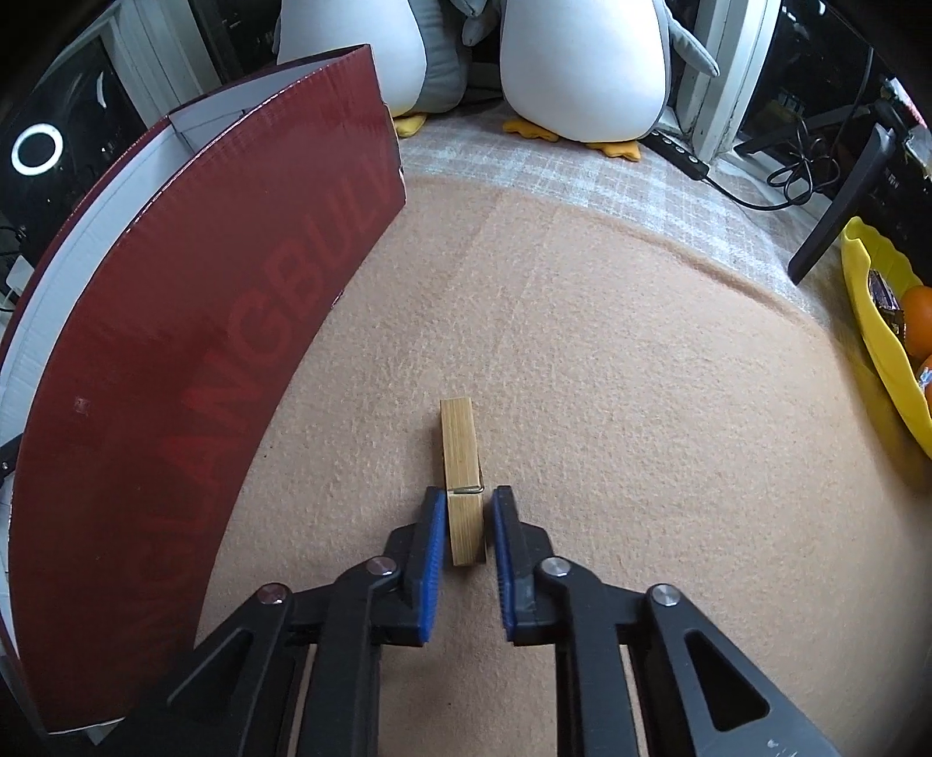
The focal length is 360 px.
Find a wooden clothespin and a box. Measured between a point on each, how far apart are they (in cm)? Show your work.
Wooden clothespin: at (461, 450), depth ≈ 12.2 cm
Box: at (205, 264), depth ≈ 8.2 cm
Offset in the image plane ≈ 9.8 cm
Depth offset = 12.2 - 8.2 = 4.0 cm
Straight-line distance = √(offset in the image plane² + depth offset²) = √(9.8² + 4.0²) = 10.6 cm
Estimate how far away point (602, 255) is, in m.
0.164
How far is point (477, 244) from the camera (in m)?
0.170
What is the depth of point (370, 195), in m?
0.148
